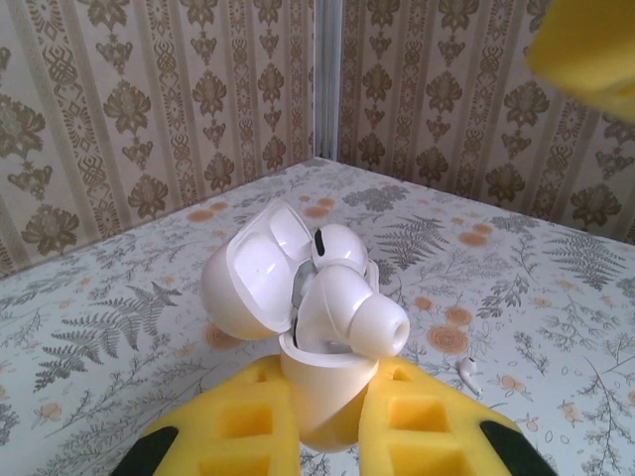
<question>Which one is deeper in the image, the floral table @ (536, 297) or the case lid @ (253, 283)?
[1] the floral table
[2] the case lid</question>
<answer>1</answer>
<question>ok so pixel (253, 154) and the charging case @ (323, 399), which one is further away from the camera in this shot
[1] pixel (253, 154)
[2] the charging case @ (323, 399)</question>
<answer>1</answer>
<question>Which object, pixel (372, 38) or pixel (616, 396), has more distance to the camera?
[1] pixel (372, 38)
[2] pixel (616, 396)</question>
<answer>1</answer>
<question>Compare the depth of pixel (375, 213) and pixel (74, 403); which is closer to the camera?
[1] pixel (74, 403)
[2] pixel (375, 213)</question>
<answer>1</answer>
